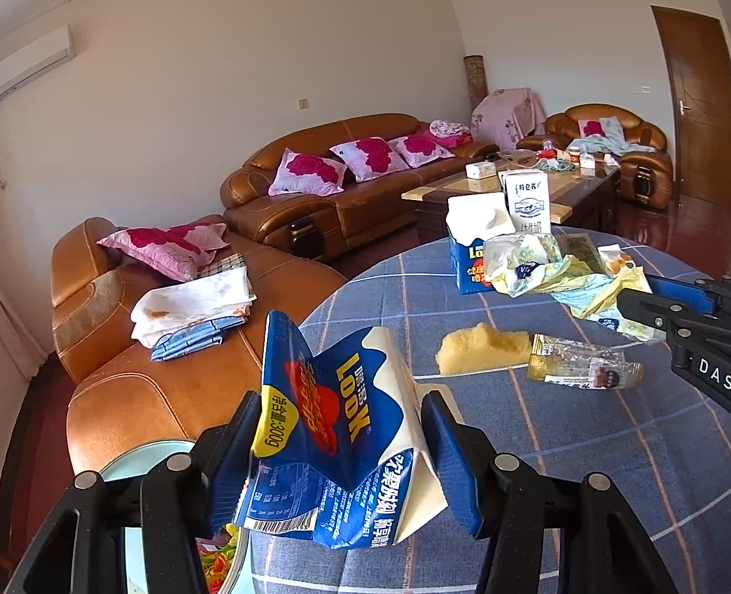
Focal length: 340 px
The image puts pixel <320, 327> at a depth of 38.0 cm.
The distance from pixel <75, 382> to pixel <622, 311> is 136.4 cm.
From the lens, pixel <63, 409> is about 129.7 cm away.
The distance from the camera to pixel <622, 311> is 16.1 cm.
Between pixel <109, 89> and pixel <386, 319>, the one lying at greater depth is pixel <109, 89>.
